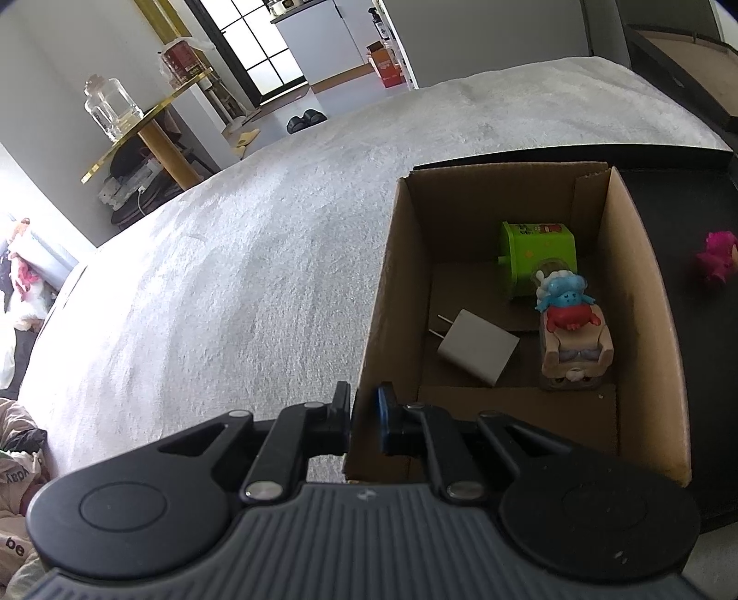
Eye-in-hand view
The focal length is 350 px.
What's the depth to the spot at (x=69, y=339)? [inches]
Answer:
22.6 in.
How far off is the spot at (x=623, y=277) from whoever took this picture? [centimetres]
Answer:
14.9 cm.
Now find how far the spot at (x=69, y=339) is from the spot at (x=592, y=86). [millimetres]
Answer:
1120 mm.
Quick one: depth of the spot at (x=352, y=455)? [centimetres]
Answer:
12.3 cm.
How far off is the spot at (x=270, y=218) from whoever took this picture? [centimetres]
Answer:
43.8 cm.
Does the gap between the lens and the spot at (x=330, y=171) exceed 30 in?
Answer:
No.
